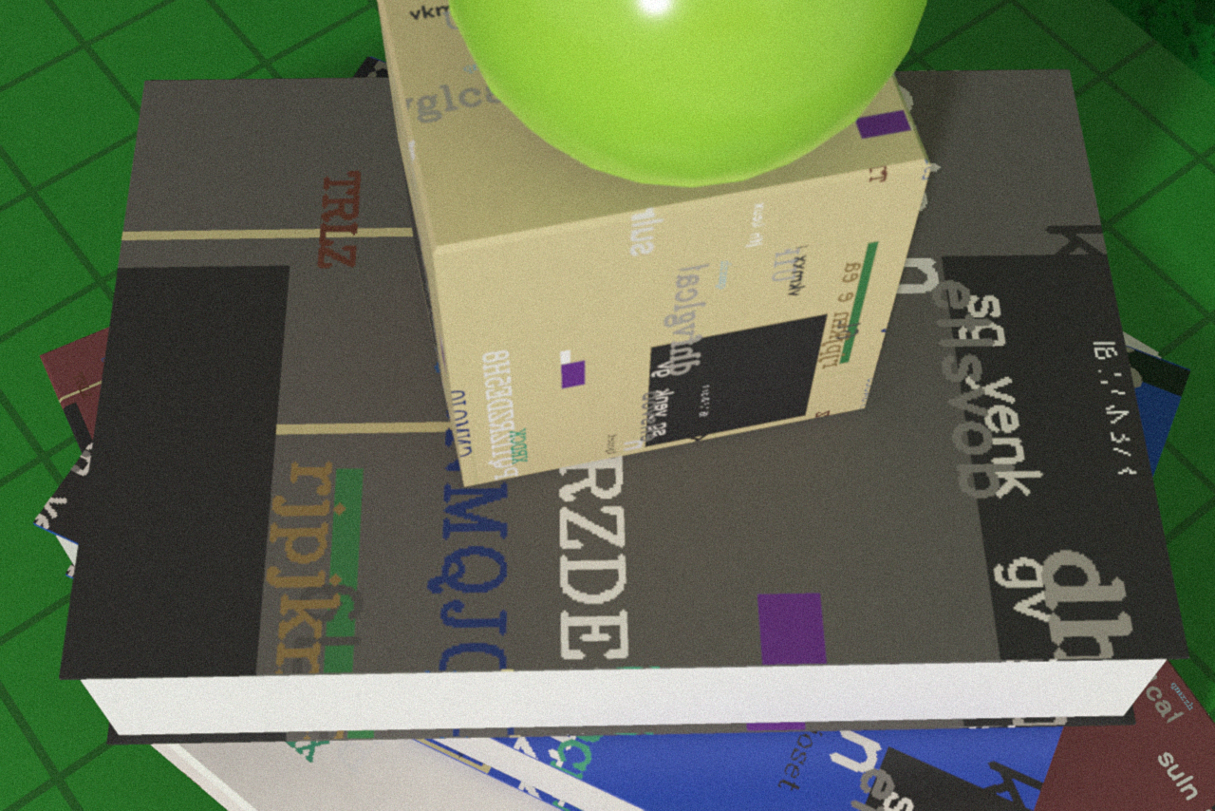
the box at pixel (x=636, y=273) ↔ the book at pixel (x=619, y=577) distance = 6.0 cm
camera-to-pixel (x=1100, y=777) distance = 35.7 cm
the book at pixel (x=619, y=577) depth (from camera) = 28.3 cm
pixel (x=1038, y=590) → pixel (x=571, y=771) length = 8.5 cm
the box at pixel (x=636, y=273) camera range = 24.6 cm
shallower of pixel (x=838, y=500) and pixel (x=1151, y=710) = pixel (x=838, y=500)
